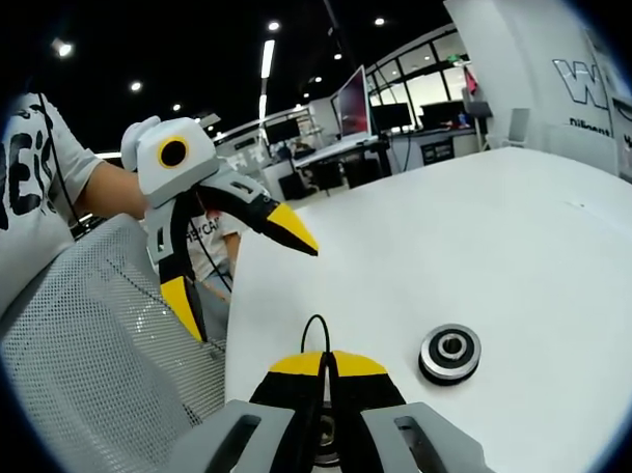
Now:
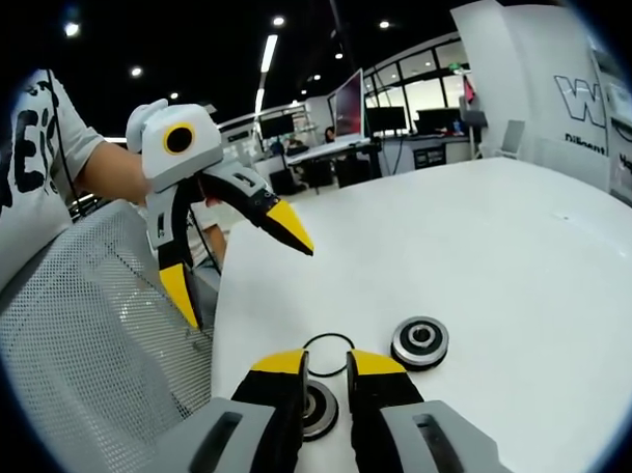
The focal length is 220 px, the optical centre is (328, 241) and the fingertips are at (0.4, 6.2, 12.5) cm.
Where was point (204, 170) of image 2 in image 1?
[201, 182]
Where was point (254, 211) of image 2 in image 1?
[255, 217]
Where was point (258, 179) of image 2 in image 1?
[256, 186]
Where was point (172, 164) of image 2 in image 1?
[168, 178]
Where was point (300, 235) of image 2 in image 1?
[304, 238]
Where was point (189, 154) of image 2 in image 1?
[184, 167]
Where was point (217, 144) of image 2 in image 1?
[211, 156]
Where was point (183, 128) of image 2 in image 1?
[176, 141]
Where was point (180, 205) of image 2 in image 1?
[178, 219]
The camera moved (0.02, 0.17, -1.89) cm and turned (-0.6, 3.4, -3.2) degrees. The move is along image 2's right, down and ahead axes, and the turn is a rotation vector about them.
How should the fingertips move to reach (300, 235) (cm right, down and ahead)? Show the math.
Match in image 1: (304, 238)
Lens distortion: small
With the camera's turn undone = (304, 238) rotated by (0.6, -3.4, 3.2) degrees = (291, 234)
Disparity in x = 291 − 300 = -9 px, too small to triangulate
Depth ≈ 16.2 cm
Right of the camera = (x − centre x) × depth ÷ focal length = (300 − 328) × 16.2 ÷ 220 = -2.1 cm
Down from the camera = (y − centre y) × depth ÷ focal length = (235 − 241) × 16.2 ÷ 220 = -0.4 cm
Offset = (right, down, depth) − fingertips = (-2.1, -0.4, 16.2) − (0.4, 6.2, 12.5) = (-2.5, -6.6, 3.7) cm
Between the fingers? no
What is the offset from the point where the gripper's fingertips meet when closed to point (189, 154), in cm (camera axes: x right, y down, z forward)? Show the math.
Match in image 1: (184, 167)
Lens distortion: significant, but it mostly cancels in the depth
With the camera's turn undone = (184, 167) rotated by (0.6, -3.4, 3.2) degrees = (169, 153)
Disparity in x = 169 − 189 = -20 px
Pixels from centre = 169 − 328 = -159 px
Depth = (focal length × move right − pixels from centre × move ahead) ÷ disparity = (220 × 0.02 − (-159) × (-1.89)) ÷ (-20) = (4.4 − 300.51) ÷ (-20) = -296.11 ÷ (-20) = 14.8 cm
Right of the camera ≈ -11.7 cm
Down from the camera ≈ -7.4 cm
Offset = (right, down, depth) − fingertips = (-11.7, -7.4, 14.8) − (0.4, 6.2, 12.5) = (-12.1, -13.6, 2.3) cm
Between the fingers? no
